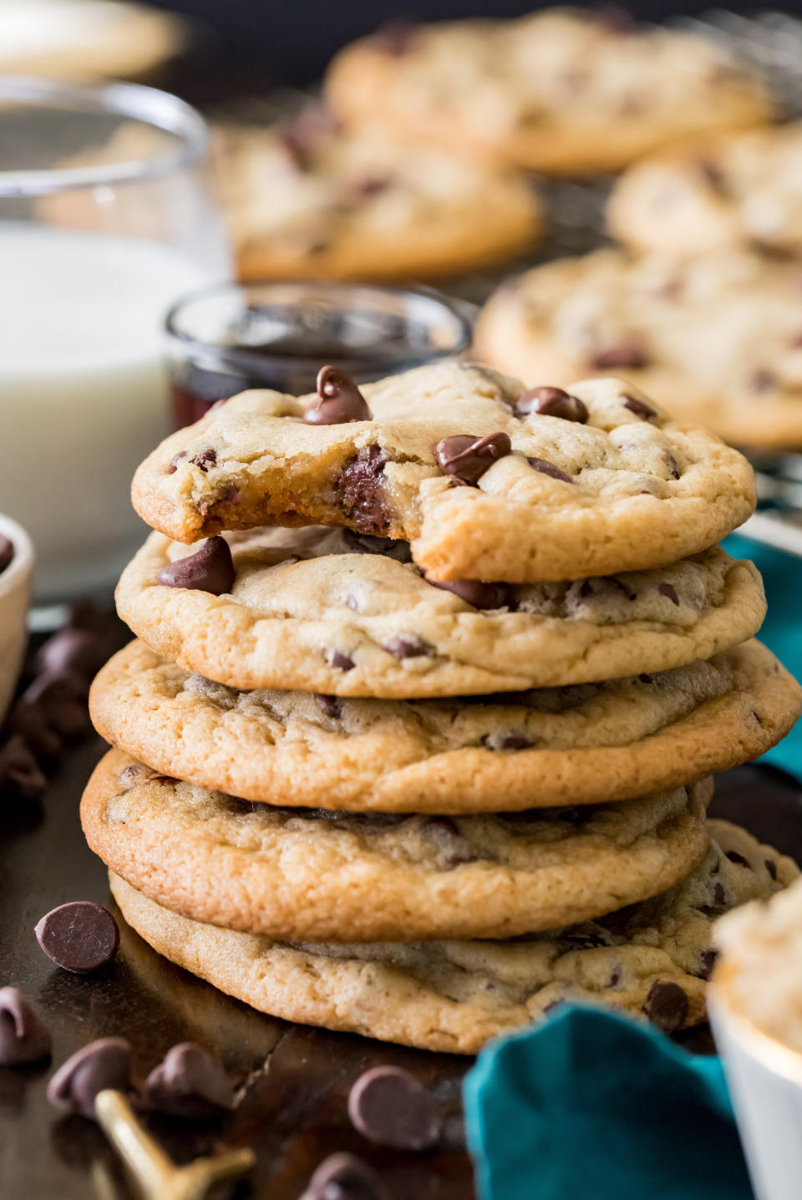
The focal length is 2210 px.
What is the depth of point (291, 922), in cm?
25.4
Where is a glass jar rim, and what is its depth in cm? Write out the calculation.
Location: (313, 285)
Endpoints: (164, 321), (469, 306)
Span in pixels = √((469 - 164)² + (321 - 306)²) = 305 px
Real span ≈ 4.8 cm
Distance from the camera = focal length · real span / span in pixels = 2210 · 4.8 / 305 = 34.8 cm
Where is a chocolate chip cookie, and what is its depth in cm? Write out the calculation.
Location: (449, 738)
Endpoints: (109, 738), (790, 724)
Span in pixels = √((790 - 109)² + (738 - 724)²) = 681 px
Real span ≈ 8.0 cm
Distance from the camera = focal length · real span / span in pixels = 2210 · 8.0 / 681 = 26.0 cm
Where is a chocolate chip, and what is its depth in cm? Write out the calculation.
Location: (393, 1111)
Endpoints: (354, 1084), (438, 1138)
Span in pixels = √((438 - 354)² + (1138 - 1084)²) = 100 px
Real span ≈ 1.1 cm
Distance from the camera = focal length · real span / span in pixels = 2210 · 1.1 / 100 = 24.3 cm
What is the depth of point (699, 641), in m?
0.261
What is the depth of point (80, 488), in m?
0.359
